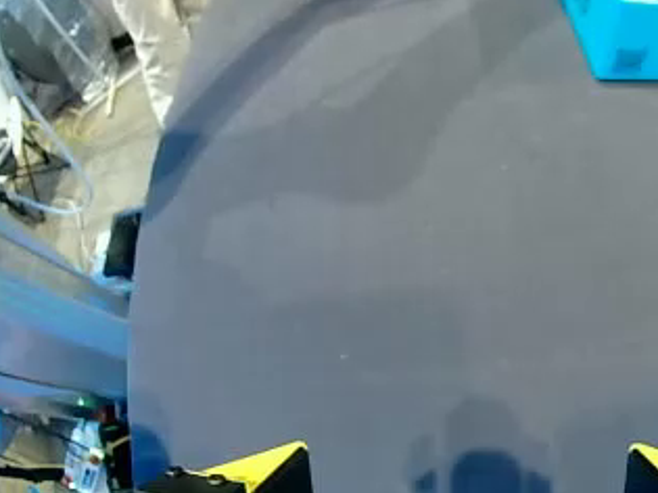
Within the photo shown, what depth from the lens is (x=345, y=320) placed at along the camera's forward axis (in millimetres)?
449

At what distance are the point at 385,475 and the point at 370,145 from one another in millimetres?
369

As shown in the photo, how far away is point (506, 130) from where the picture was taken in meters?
0.47

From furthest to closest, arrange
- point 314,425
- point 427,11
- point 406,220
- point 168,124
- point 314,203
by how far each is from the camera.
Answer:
point 168,124 → point 427,11 → point 314,203 → point 406,220 → point 314,425

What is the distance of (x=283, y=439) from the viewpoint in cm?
42.4

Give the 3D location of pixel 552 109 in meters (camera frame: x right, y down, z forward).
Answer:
(0.260, -0.175, 0.469)

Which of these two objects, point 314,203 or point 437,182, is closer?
point 437,182

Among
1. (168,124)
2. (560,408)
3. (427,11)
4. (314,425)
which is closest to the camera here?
(560,408)

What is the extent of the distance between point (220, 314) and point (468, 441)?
30.7cm

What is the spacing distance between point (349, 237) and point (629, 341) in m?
0.31

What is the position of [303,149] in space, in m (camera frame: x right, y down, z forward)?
(-0.036, -0.122, 0.555)

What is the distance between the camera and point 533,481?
328 millimetres

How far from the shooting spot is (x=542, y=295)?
1.285ft

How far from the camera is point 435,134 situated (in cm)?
50.2

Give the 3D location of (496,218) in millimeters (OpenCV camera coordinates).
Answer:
(174, -32, 438)

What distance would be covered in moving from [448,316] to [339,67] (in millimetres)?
388

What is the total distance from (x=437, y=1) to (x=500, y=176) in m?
0.35

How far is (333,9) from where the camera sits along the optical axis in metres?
0.67

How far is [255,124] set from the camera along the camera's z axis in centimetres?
60.3

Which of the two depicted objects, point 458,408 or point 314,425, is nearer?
point 458,408

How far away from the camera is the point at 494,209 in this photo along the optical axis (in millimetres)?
442

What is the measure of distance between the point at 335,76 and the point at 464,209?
0.28 metres

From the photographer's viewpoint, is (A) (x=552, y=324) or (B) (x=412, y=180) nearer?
(A) (x=552, y=324)
